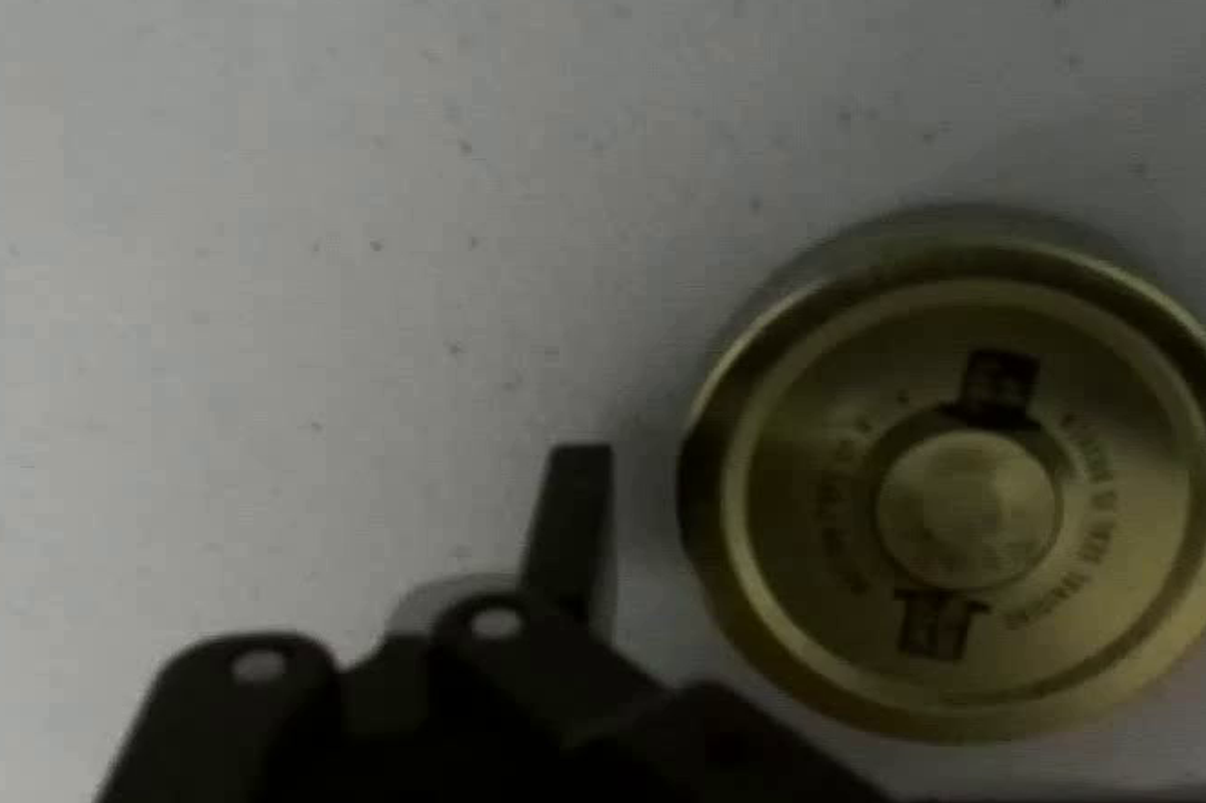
30 millimetres wide hole, the lid pass or not Answer: nope
the depth at the lid? Answer: 155 millimetres
